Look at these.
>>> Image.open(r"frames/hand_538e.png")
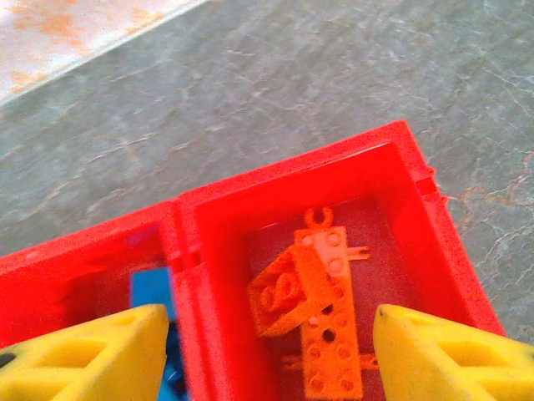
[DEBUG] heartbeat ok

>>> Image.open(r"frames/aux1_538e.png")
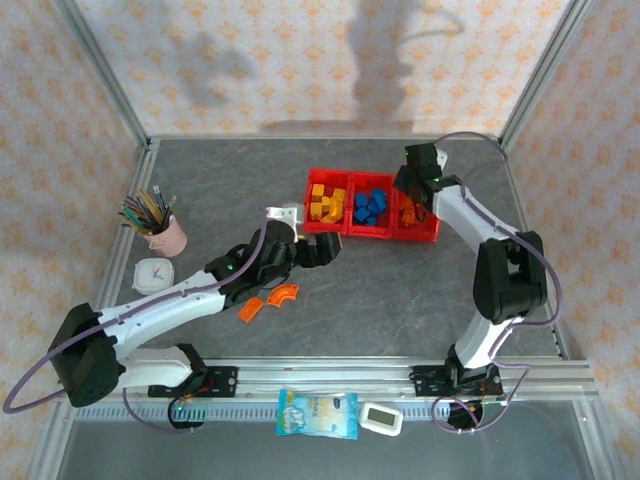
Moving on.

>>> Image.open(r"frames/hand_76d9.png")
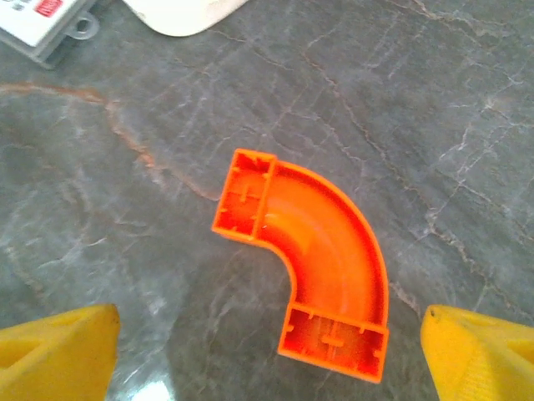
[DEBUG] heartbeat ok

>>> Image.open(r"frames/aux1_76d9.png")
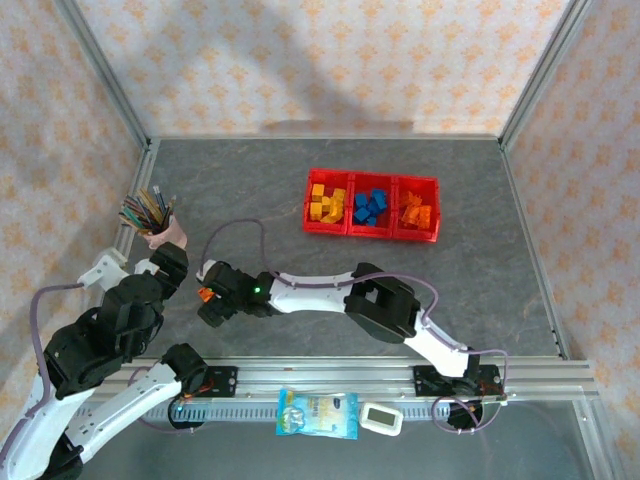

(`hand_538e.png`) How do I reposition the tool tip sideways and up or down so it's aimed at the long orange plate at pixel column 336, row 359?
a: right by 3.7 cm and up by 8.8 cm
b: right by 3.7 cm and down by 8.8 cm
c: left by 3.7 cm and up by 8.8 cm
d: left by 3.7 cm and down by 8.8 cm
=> b
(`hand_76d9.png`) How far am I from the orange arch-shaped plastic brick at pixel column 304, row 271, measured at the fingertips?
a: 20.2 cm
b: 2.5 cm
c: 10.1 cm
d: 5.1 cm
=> b
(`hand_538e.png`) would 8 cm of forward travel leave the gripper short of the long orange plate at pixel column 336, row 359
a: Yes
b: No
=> b
